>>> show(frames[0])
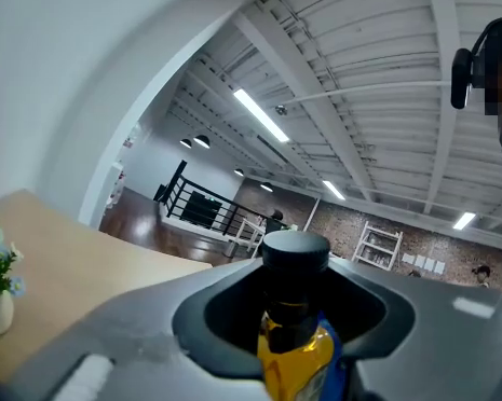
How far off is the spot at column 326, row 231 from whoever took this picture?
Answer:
4.93 meters.
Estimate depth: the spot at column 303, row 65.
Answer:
1.48 meters.
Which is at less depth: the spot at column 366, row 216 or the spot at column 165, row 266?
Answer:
The spot at column 165, row 266.
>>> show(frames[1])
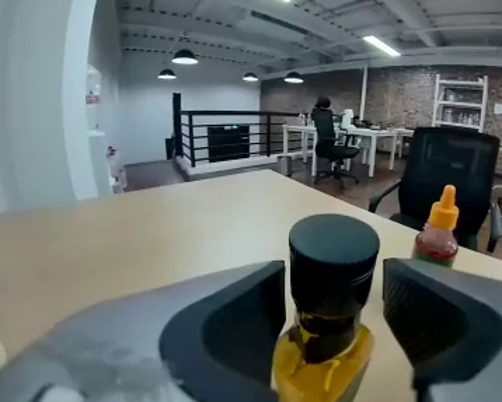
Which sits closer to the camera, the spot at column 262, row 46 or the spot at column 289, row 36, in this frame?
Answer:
The spot at column 289, row 36.
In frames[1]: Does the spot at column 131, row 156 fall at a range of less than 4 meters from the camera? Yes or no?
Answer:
No.
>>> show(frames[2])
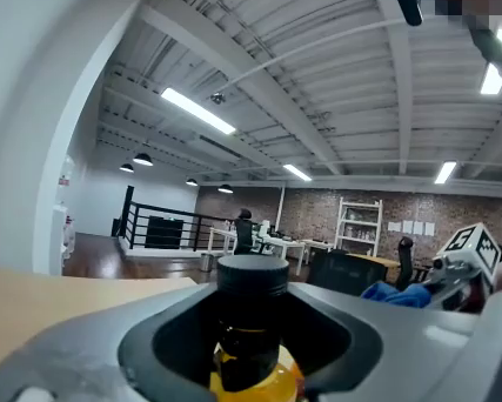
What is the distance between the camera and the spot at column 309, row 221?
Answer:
5.17 meters.
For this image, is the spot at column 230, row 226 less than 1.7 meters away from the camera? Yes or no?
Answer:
No.
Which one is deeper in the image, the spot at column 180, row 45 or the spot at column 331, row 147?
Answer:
The spot at column 331, row 147.
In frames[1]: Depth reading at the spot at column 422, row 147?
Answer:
0.85 meters.
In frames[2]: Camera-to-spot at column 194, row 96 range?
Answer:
2.73 meters.
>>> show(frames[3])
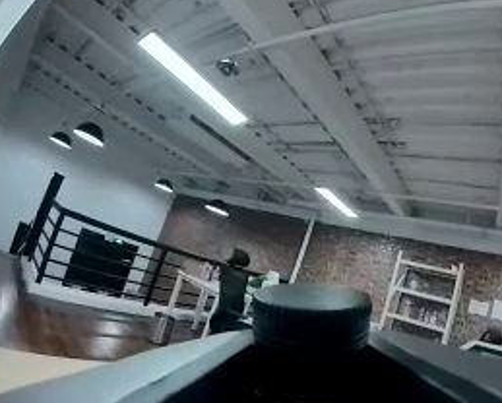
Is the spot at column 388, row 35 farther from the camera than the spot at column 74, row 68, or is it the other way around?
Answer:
The spot at column 74, row 68.
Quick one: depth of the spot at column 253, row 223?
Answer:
5.93 meters.
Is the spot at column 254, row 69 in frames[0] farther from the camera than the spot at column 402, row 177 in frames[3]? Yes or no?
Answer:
No.
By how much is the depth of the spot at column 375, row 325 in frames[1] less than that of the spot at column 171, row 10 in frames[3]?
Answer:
2.20 meters.
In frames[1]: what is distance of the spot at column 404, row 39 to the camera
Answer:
2.83 meters.
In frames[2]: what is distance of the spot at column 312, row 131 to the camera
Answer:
2.98 meters.
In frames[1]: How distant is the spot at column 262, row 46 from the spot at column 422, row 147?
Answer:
4.98 meters.
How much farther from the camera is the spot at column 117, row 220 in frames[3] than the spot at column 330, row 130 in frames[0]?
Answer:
3.52 meters.
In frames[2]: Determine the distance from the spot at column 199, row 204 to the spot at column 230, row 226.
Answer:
2.79 meters.
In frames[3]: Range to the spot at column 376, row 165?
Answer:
3.32 meters.
